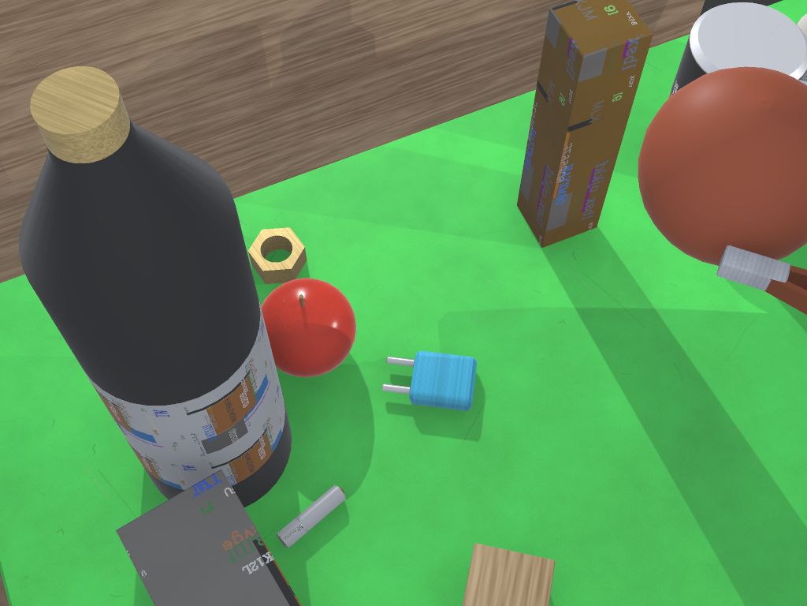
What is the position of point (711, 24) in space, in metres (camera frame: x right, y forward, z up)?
(0.192, 0.639, 0.174)

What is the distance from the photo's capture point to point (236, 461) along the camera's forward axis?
541mm

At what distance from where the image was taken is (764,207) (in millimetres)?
316

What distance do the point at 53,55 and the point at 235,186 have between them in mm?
274

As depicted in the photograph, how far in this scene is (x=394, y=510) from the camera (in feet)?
1.96

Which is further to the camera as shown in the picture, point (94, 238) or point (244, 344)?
point (244, 344)

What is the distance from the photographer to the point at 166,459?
522 mm

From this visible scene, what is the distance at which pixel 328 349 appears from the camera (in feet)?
1.98

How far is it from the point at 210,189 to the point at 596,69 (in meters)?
0.24

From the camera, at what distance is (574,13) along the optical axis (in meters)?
0.54

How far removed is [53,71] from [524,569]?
572mm

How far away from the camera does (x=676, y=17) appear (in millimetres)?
1164

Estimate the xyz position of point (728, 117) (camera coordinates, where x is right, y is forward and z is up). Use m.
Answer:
(0.100, 0.316, 0.057)

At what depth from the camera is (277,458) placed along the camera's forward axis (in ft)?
1.93

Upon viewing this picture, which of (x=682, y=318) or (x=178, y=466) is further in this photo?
(x=682, y=318)

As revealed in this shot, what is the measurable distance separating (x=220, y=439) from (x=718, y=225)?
28.2cm

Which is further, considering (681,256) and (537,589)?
(681,256)
